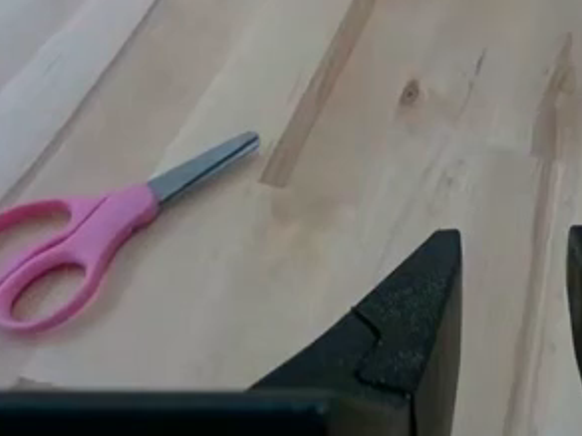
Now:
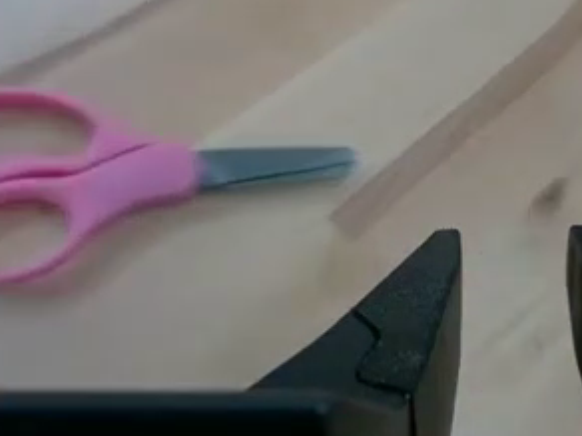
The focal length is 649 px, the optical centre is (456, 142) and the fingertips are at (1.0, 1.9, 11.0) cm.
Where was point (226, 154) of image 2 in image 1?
[169, 174]
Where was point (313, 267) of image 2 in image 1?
[262, 216]
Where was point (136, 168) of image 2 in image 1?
[110, 211]
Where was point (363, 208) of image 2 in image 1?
[281, 162]
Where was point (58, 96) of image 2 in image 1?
[35, 199]
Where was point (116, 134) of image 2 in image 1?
[86, 201]
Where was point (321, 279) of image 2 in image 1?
[271, 221]
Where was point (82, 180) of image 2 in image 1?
[77, 236]
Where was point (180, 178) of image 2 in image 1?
[143, 203]
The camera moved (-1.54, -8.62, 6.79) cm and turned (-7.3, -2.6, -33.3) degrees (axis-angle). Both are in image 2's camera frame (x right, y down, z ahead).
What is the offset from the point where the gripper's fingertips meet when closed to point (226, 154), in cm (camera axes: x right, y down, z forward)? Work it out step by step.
Same point in image 1: (169, 174)
Lens distortion: small
Corrected for the turn = (169, 174) rotated by (7.3, 2.6, 33.3) degrees = (250, -59)
Disparity in y = -59 - 154 = -213 px
Pixels from centre = -59 - 142 = -201 px
Depth = (focal length * move down - pixels from centre * move ahead) / disparity = (649 * (-8.62) - (-201) * 6.79) / (-213) = (-5594.38 - (-1364.79)) / (-213) = -4229.59 / (-213) = 19.9 cm
Right of the camera = (x - centre x) * depth / focal length = (226 - 456) * 19.9 / 649 = -7.1 cm
Down from the camera = (y - centre y) * depth / focal length = (154 - 142) * 19.9 / 649 = 0.4 cm
From the fingertips = (right, down, depth) - fingertips = (-7.1, 0.4, 19.9) - (1.0, 1.9, 11.0) = (-8.1, -1.5, 8.9) cm
Between the fingers? no
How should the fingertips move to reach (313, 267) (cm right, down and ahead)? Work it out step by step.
Same point in image 1: (262, 216)
Lens distortion: small
Corrected for the turn = (262, 216) rotated by (7.3, 2.6, 33.3) degrees = (306, 28)
Disparity in y = 28 - 267 = -239 px
Pixels from centre = 28 - 142 = -114 px
Depth = (focal length * move down - pixels from centre * move ahead) / disparity = (649 * (-8.62) - (-114) * 6.79) / (-239) = (-5594.38 - (-774.06)) / (-239) = -4820.32 / (-239) = 20.2 cm
Right of the camera = (x - centre x) * depth / focal length = (313 - 456) * 20.2 / 649 = -4.5 cm
Down from the camera = (y - centre y) * depth / focal length = (267 - 142) * 20.2 / 649 = 3.9 cm
From the fingertips = (right, down, depth) - fingertips = (-4.5, 3.9, 20.2) - (1.0, 1.9, 11.0) = (-5.5, 2.0, 9.2) cm
Between the fingers? no
